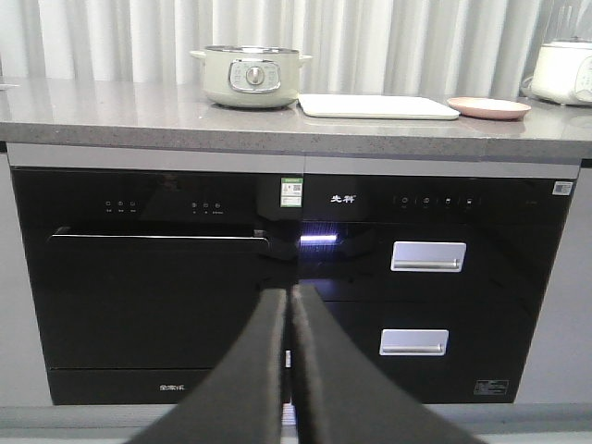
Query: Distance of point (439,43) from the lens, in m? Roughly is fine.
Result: approximately 1.49 m
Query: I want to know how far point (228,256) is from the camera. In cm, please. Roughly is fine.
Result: approximately 100 cm
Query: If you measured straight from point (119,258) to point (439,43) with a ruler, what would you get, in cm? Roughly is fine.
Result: approximately 117 cm
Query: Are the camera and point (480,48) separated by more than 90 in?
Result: no
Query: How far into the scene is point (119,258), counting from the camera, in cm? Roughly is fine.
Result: approximately 98 cm
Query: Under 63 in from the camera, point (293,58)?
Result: yes
